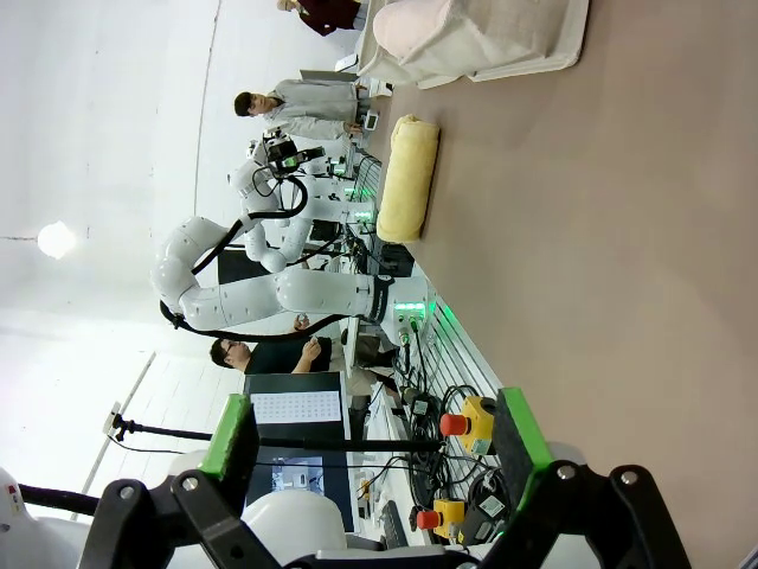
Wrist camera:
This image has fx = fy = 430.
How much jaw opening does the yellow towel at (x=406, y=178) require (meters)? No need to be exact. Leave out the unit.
0.08
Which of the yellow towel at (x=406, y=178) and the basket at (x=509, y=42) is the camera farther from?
yellow towel
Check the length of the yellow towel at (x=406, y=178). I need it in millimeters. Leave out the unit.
215
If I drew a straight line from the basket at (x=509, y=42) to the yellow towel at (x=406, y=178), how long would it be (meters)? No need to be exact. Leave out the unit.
0.39
